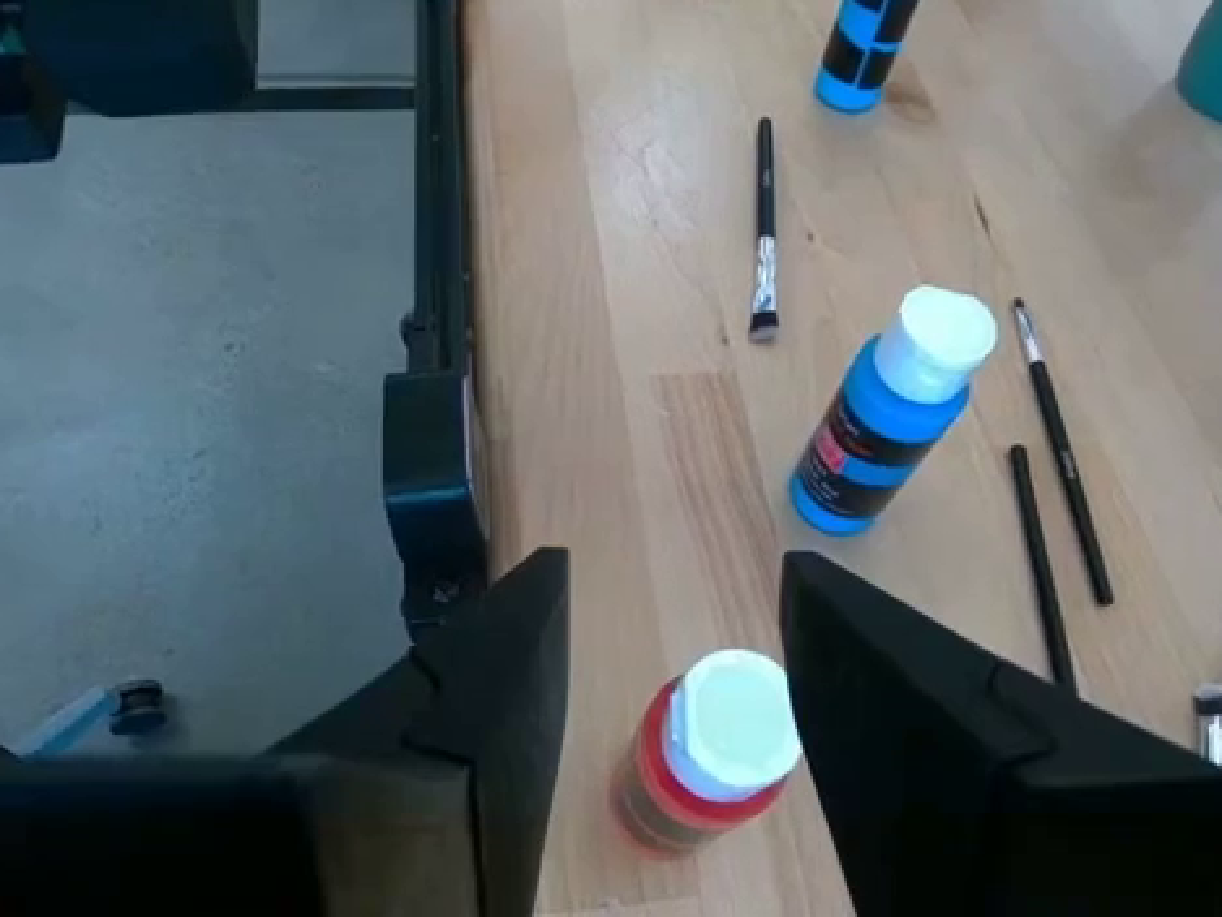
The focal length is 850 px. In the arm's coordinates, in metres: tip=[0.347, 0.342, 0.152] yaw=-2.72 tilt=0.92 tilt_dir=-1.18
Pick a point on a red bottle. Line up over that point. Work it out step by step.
Red bottle: at (710, 746)
Where the gripper would land: (635, 753)
Error right in the picture ≈ 0.012 m
Error up in the picture ≈ -0.005 m
Picture right, in the arm's axes = (cos(yaw), sin(yaw)) = (cos(-2.72), sin(-2.72)) = (-0.912, -0.409)
Picture up, in the arm's axes = (-sin(yaw), cos(yaw)) = (0.409, -0.912)
Move = error right × picture right + error up × picture up = 0.012 × (-0.912, -0.409) + (-0.005) × (0.409, -0.912) = (-0.013, 0.000) m
Goal = tip + move = (0.347, 0.342) + (-0.013, 0.000) = (0.334, 0.342) m
Length of the move = √((-0.013)² + 0.000²) = 0.013 m
Lined up already (within 0.02 m)? 0.013 < 0.02, so yes
